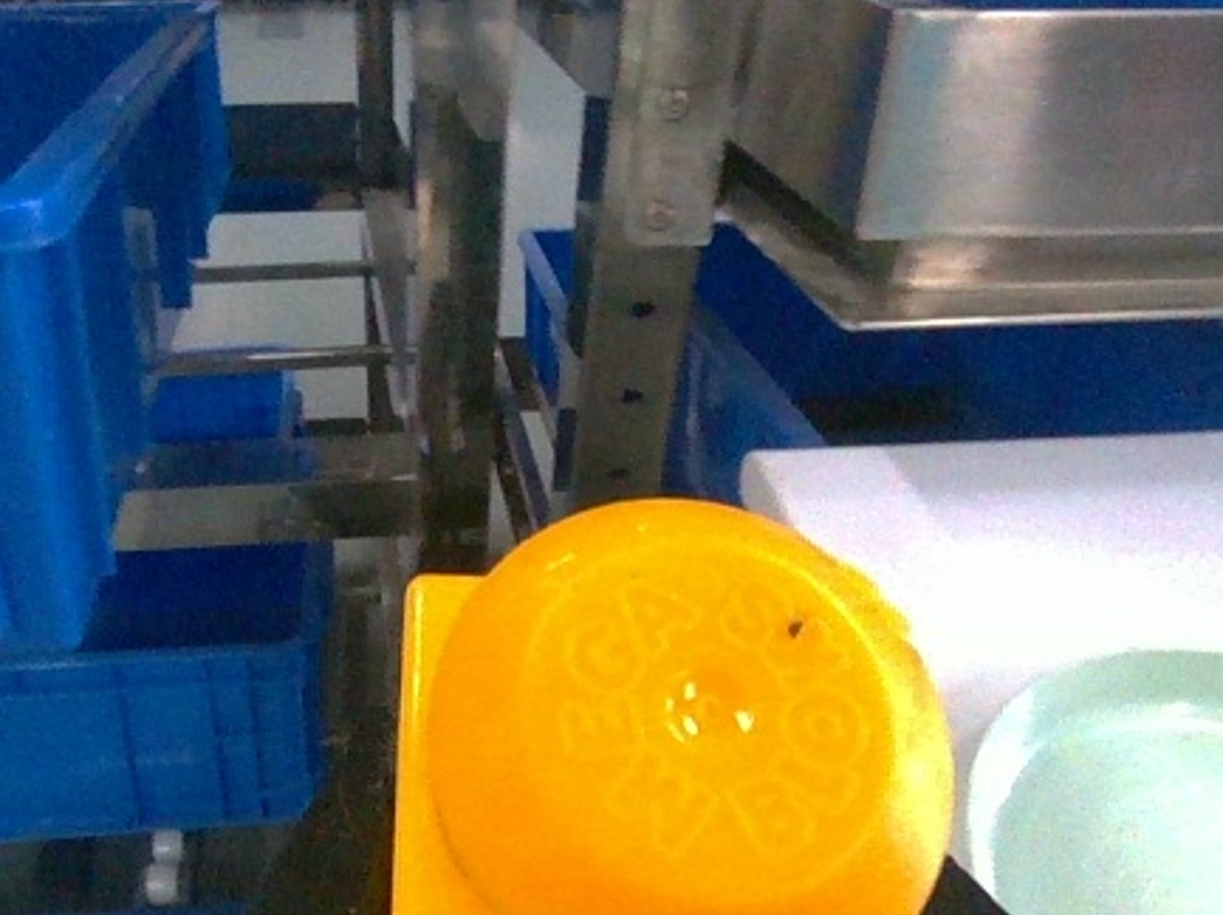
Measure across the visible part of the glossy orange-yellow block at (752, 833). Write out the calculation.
Physical size ~ 3.4 cm
Opposite edges: (396, 817), (947, 842)
Apparent size = sqrt((947 - 396)**2 + (842 - 817)**2) = 552 px
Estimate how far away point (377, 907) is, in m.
0.070
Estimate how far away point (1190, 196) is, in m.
0.372
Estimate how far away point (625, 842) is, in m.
0.061
